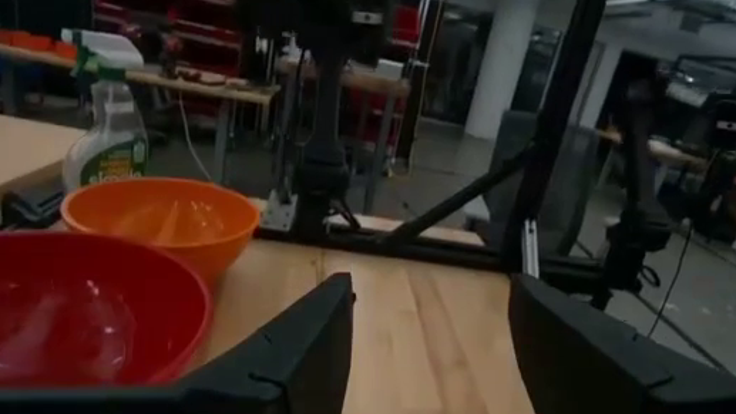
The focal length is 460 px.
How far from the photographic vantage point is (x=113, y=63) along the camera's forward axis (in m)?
0.597

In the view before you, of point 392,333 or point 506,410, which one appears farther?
point 392,333

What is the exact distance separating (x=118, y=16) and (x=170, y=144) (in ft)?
3.043

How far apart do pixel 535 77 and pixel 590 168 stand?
3396mm

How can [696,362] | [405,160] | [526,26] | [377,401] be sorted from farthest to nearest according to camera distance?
[526,26]
[405,160]
[377,401]
[696,362]

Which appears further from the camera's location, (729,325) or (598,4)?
(729,325)

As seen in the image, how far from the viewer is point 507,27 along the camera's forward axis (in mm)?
4757

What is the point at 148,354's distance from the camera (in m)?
0.405

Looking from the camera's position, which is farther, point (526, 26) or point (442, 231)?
point (526, 26)

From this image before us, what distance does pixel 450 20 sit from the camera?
4.759m

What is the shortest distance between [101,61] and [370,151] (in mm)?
2953

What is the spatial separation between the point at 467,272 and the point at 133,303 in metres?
0.513

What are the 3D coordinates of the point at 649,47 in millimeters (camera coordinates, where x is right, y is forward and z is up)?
(2658, 4173, 1505)

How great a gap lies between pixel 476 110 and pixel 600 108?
1254 millimetres

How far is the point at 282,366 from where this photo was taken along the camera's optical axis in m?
0.063

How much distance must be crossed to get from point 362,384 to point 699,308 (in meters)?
2.717

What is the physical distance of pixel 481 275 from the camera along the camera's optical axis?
0.774 metres

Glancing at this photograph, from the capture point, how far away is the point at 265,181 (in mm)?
3159

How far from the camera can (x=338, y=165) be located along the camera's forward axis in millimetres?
738

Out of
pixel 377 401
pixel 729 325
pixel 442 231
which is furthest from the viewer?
pixel 729 325

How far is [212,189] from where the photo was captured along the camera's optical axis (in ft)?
2.165

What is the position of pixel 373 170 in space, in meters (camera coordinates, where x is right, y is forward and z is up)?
(0.047, 3.344, 0.265)

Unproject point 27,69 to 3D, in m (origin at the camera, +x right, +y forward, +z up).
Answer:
(-1.918, 2.738, 0.780)
